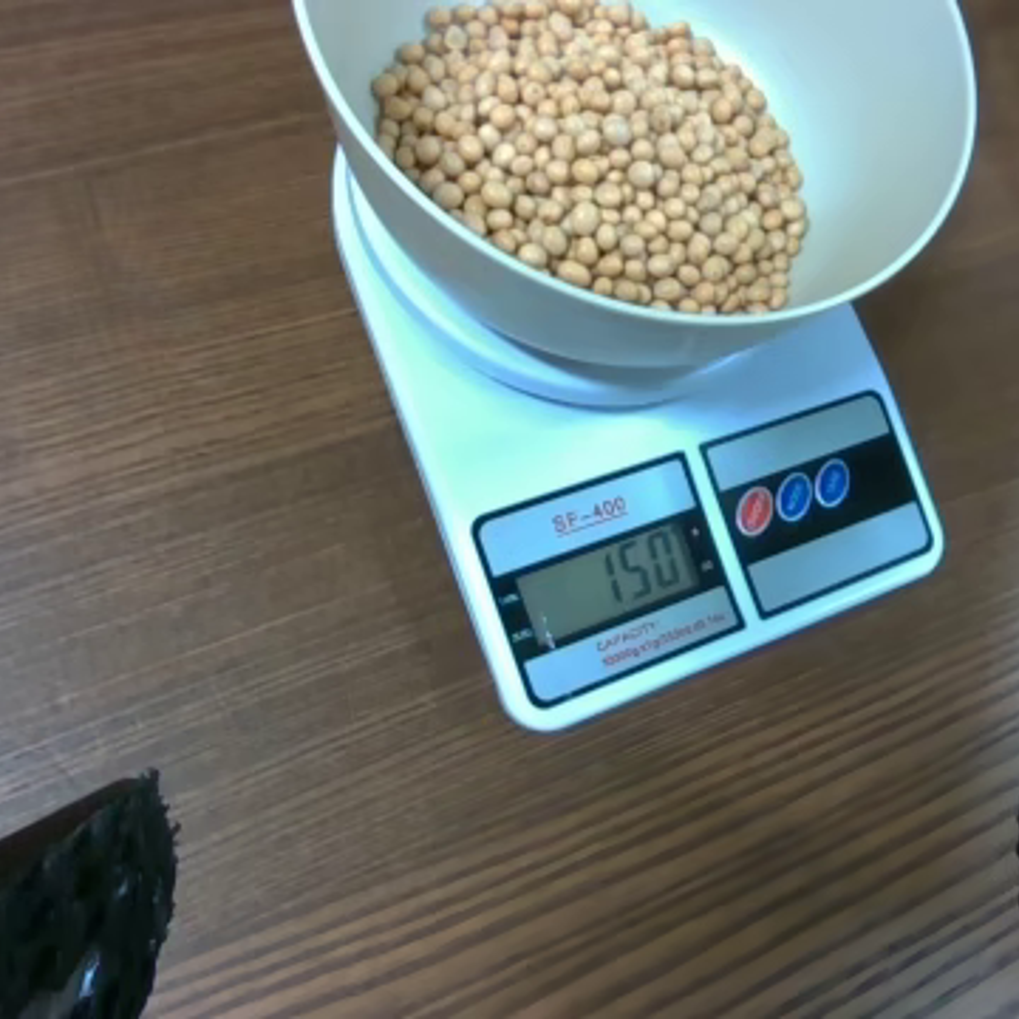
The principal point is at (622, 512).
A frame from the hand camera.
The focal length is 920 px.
Prompt: Give the display's coordinates in the camera frame, in mm, with axes x right, y down, z forward.
Response: (4, 16, 263)

